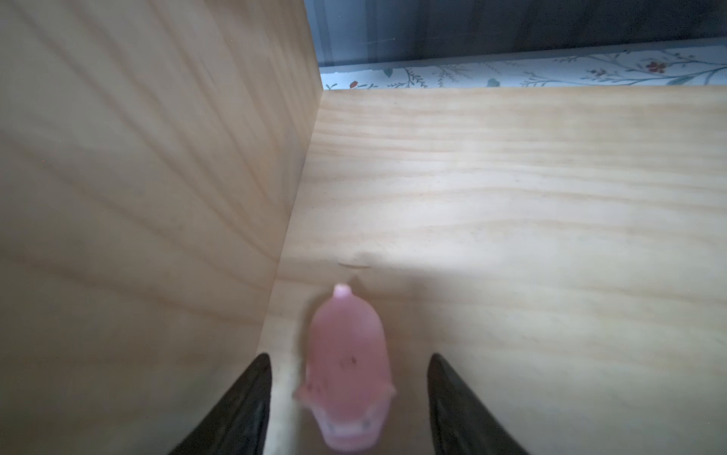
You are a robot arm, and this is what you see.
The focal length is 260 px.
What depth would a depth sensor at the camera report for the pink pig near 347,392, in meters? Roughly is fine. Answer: About 0.08 m
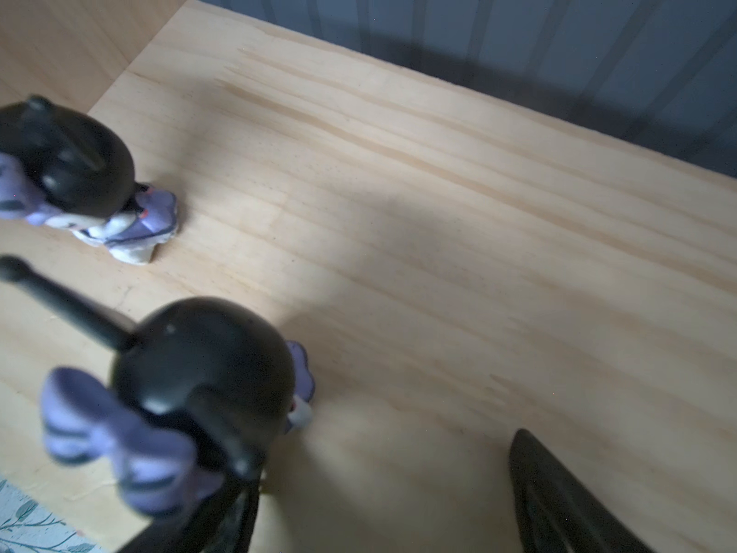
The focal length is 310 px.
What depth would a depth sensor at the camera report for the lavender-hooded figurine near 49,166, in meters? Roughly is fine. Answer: About 0.08 m
